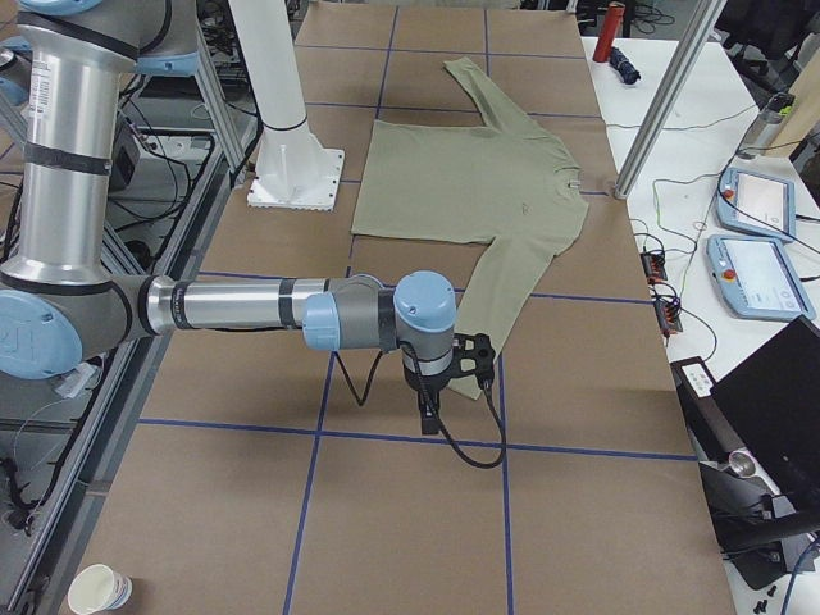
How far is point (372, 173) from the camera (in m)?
1.497
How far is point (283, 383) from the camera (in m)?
1.088
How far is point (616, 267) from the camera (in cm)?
129.0
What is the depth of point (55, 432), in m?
1.763
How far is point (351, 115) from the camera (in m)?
1.695
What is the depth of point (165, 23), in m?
0.611
